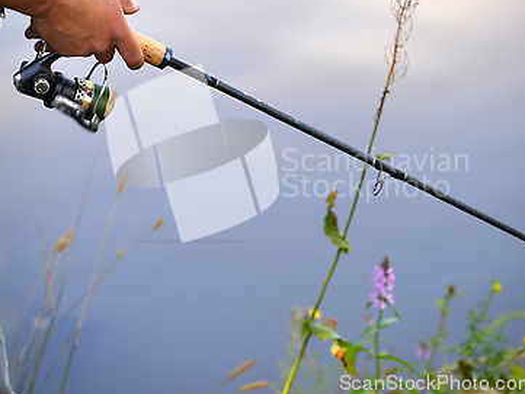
- In this image, which is closer: the spinning reel at (66, 90) or the wildflower at (383, 285)?
[A] the spinning reel
[B] the wildflower
- A
- Estimate how far from the lens the spot at (54, 15) is.
[A] 738 millimeters
[B] 1511 millimeters
[C] 1056 millimeters
- A
- Please report the distance between the lens and the spot at (95, 114).
[A] 845 millimeters
[B] 1699 millimeters
- A
- Tell me the distance from the viewpoint to the spot at (220, 140).
[A] 1414 millimeters
[B] 1989 millimeters
[C] 1006 millimeters
- C
